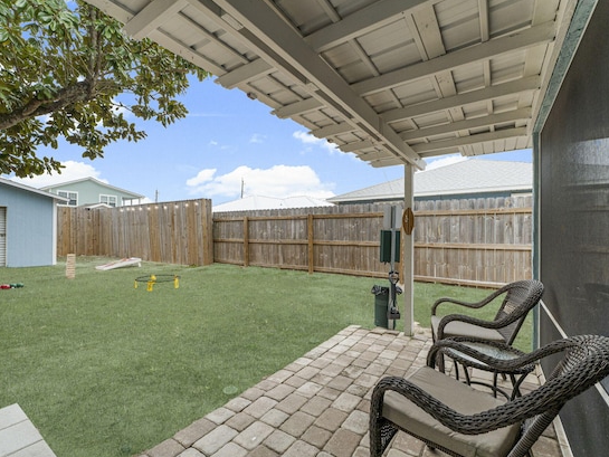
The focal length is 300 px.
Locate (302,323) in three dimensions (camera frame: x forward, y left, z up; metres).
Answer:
(4.26, 0.04, -1.36)

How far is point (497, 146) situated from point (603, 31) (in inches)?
108

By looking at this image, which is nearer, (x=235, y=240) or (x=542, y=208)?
(x=542, y=208)

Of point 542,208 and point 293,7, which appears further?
point 542,208

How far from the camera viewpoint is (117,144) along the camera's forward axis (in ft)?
14.9

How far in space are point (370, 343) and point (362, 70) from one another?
2.84 metres

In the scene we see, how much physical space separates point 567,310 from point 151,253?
12.3 meters

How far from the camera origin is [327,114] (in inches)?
107

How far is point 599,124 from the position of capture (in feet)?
4.19

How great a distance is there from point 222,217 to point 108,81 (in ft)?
23.9

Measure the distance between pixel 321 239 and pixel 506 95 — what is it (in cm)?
653

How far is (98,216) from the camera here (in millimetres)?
13166

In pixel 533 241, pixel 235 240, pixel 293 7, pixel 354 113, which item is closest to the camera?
pixel 293 7

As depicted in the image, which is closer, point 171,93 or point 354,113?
point 354,113

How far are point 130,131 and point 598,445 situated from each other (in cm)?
534

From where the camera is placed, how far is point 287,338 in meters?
3.71

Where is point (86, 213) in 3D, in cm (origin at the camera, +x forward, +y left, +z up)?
(1343, 1007, 66)

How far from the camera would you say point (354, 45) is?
70.1 inches

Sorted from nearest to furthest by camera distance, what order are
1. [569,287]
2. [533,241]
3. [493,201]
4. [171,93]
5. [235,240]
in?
1. [569,287]
2. [533,241]
3. [171,93]
4. [493,201]
5. [235,240]

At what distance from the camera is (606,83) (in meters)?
1.21

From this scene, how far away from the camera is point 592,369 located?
3.28ft

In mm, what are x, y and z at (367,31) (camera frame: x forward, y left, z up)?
(1557, -316, 1002)

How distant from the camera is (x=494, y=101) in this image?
2.60 meters
